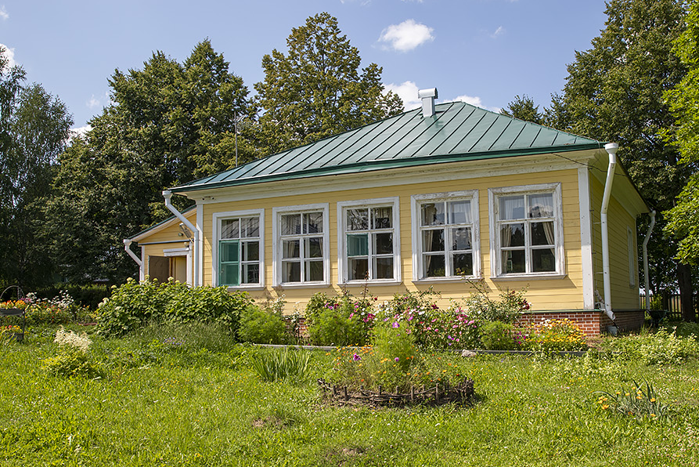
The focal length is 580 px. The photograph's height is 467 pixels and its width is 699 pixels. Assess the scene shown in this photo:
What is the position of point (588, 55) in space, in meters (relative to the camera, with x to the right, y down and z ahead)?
(10.98, -8.18, 26.03)

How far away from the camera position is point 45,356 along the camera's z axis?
33.2 ft

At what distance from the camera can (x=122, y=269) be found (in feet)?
96.8

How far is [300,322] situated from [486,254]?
4.51 meters

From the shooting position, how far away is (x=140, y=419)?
20.2 ft

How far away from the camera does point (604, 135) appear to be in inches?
902

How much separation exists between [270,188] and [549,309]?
733cm

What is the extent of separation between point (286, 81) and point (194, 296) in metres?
20.6

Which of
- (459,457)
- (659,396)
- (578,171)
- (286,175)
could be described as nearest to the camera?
(459,457)

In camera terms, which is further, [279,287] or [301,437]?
[279,287]

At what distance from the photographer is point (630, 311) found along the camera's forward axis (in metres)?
15.0

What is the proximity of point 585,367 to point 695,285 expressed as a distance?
1957 cm

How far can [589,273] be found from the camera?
10989 millimetres

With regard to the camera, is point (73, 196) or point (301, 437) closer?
point (301, 437)

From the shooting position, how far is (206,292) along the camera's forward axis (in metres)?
13.2

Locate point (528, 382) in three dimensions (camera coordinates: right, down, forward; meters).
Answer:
(2.32, 1.92, 7.31)

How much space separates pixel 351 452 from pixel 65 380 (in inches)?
195

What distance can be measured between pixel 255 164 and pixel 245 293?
3.70 meters

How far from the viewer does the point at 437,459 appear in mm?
4690

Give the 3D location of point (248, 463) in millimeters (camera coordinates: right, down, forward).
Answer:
(-824, 1899, 4865)

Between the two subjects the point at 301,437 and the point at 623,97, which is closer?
the point at 301,437

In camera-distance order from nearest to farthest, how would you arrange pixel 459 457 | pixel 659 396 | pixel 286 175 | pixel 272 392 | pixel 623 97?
pixel 459 457
pixel 659 396
pixel 272 392
pixel 286 175
pixel 623 97

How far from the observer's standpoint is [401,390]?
21.5 feet
